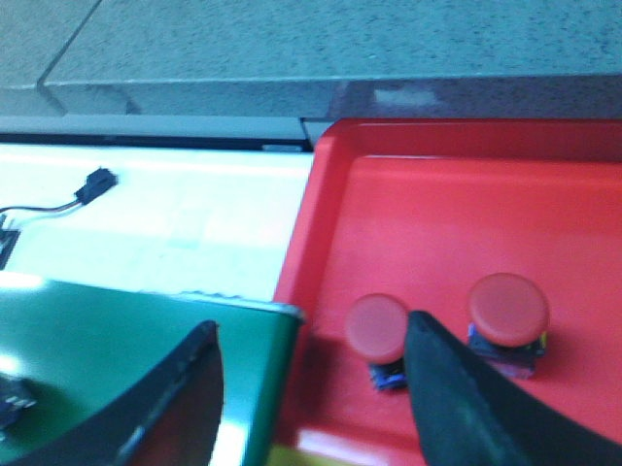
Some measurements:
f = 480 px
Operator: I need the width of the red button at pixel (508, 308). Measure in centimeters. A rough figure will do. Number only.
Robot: 4
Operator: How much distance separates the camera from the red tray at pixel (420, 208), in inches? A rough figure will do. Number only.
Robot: 15
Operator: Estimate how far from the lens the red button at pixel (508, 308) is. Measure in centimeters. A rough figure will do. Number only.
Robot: 24
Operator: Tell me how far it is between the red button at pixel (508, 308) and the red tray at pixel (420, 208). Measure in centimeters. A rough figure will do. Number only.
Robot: 14
